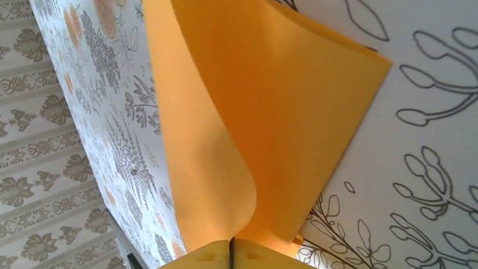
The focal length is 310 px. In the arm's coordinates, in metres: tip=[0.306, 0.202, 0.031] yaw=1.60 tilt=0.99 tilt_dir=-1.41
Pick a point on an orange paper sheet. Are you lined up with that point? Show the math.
Orange paper sheet: at (266, 93)
Spot straight below the gripper: (258, 239)
Gap right in the image ≈ -0.004 m
Gap up in the image ≈ 0.048 m
Image right, in the arm's axes = (cos(yaw), sin(yaw)) = (cos(1.60), sin(1.60)) = (-0.029, 1.000)
Image up, in the arm's axes = (-sin(yaw), cos(yaw)) = (-1.000, -0.029)
Move = gap right · image right + gap up · image up = -0.004 · (-0.029, 1.000) + 0.048 · (-1.000, -0.029) = (-0.048, -0.005) m
Target = tip + move = (0.306, 0.202) + (-0.048, -0.005) = (0.258, 0.197) m
Distance to move = √((-0.048)² + (-0.005)²) = 0.048 m
Lined up (within 0.02 m)? 0.048 ≥ 0.02, so no
